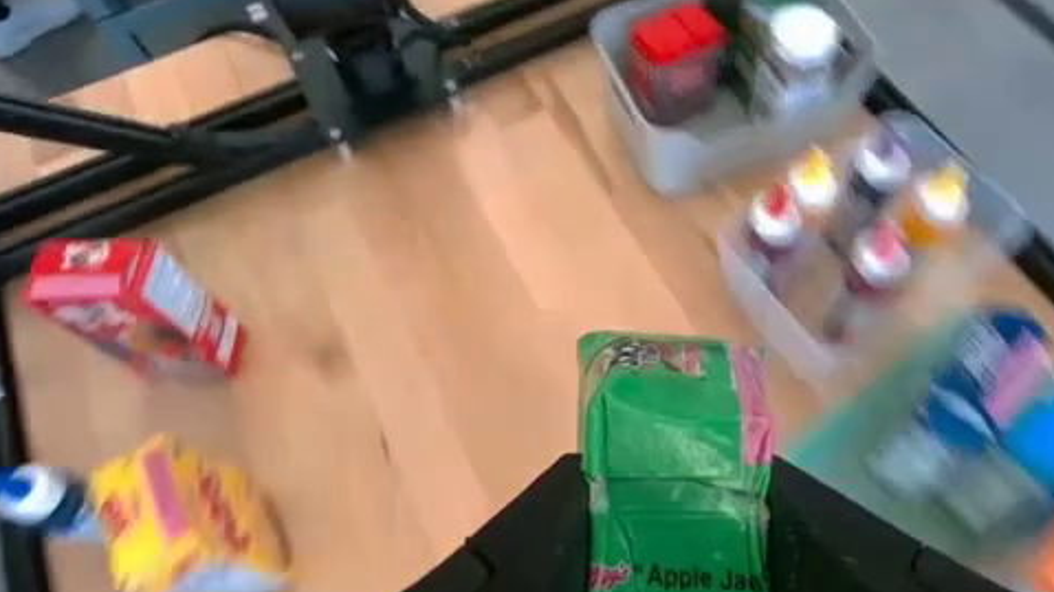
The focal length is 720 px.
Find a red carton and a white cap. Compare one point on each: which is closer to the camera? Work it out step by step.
Red carton: at (111, 284), depth ≈ 42.7 cm
White cap: at (804, 29), depth ≈ 50.8 cm
Depths: 42.7 < 50.8
Answer: red carton
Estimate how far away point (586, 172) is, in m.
0.600
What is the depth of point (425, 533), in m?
0.477
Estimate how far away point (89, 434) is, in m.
0.521
